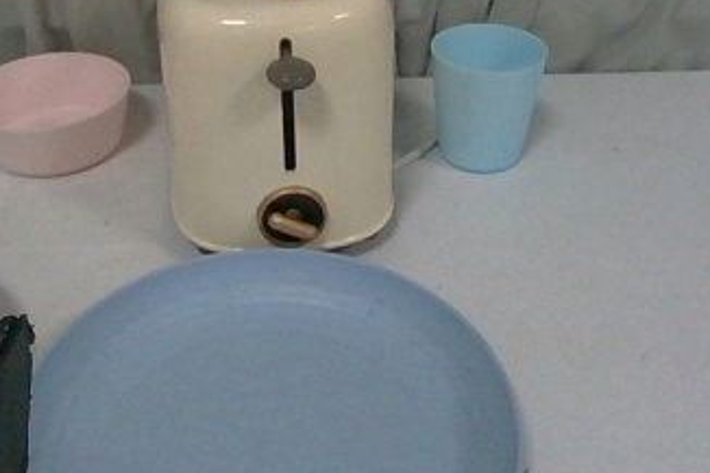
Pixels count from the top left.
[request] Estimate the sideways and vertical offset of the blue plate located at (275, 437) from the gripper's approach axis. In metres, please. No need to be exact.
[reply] Left 0.01m; down 0.26m.
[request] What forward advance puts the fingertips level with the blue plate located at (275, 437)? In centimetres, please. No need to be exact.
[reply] About 20cm.
